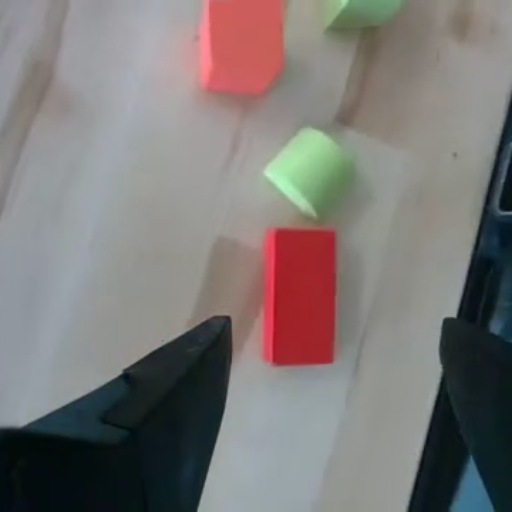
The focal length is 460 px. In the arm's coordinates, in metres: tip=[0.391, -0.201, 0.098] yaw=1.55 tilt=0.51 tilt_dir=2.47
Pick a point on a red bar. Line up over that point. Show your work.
Red bar: pixel (300, 296)
Going straight down, the gripper lands at: (253, 313)
Gap right in the image ≈ 0.017 m
Gap up in the image ≈ 0.008 m
Image right, in the arm's axes = (cos(yaw), sin(yaw)) = (cos(1.55), sin(1.55)) = (0.021, 1.000)
Image up, in the arm's axes = (-sin(yaw), cos(yaw)) = (-1.000, 0.021)
Move = gap right × image right + gap up × image up = 0.017 × (0.021, 1.000) + 0.008 × (-1.000, 0.021) = (-0.008, 0.017) m
New position = tip + move = (0.391, -0.201) + (-0.008, 0.017) = (0.383, -0.184) m
Distance to move = √((-0.008)² + 0.017²) = 0.019 m
Lined up already (within 0.02 m)? 0.019 < 0.02, so yes
